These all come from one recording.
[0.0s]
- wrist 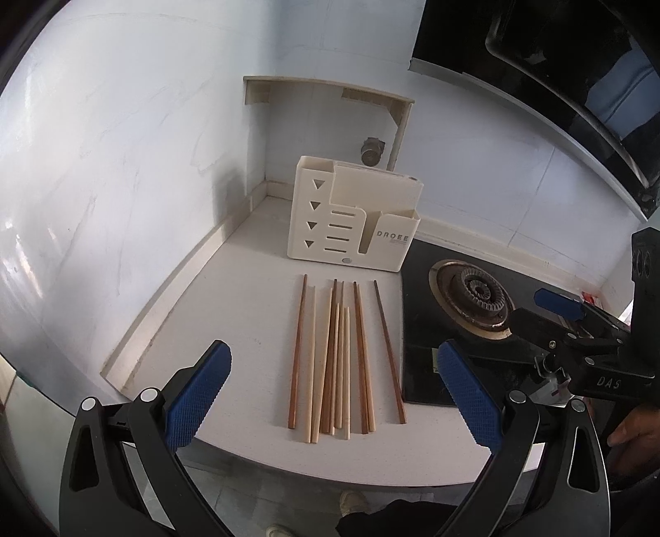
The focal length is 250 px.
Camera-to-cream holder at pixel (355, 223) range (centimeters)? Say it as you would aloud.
Thirty-nine centimetres.
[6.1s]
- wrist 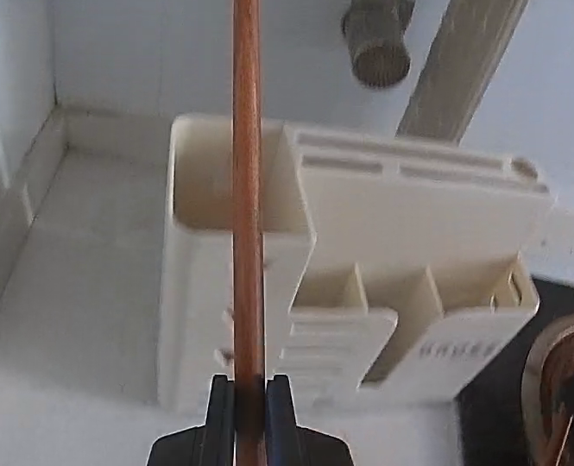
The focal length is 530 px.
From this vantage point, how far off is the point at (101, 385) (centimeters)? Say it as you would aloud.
Thirty-one centimetres.
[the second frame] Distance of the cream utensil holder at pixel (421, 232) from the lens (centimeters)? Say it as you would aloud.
Twenty-seven centimetres.
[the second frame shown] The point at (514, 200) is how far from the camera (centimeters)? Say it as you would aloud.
Twenty-six centimetres.
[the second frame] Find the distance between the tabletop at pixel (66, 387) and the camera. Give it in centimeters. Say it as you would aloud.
Thirty centimetres.
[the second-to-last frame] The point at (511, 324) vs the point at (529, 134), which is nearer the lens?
The point at (511, 324).
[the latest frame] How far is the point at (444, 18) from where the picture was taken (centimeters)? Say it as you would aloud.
Thirty-three centimetres.
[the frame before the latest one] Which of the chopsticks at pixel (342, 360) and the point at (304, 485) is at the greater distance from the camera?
The chopsticks at pixel (342, 360).
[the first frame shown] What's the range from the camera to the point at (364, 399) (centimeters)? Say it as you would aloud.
Twenty-seven centimetres.
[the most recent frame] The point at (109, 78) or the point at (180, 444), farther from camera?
The point at (109, 78).
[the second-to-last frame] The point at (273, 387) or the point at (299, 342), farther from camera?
The point at (299, 342).
